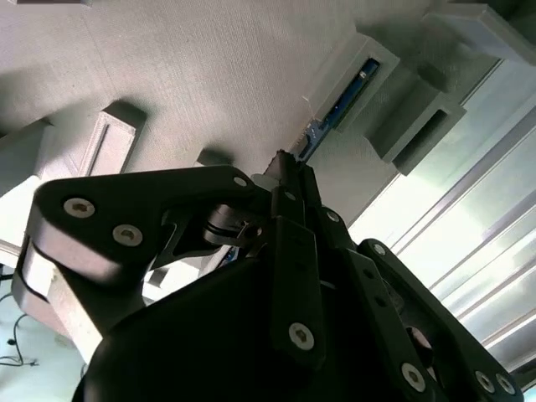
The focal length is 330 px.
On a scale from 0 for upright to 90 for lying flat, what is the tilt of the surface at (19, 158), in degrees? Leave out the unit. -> 1
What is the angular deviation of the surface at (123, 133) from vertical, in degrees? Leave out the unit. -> 84
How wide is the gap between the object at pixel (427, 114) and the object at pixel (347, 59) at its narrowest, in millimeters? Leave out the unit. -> 18
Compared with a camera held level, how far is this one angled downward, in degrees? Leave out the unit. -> 57
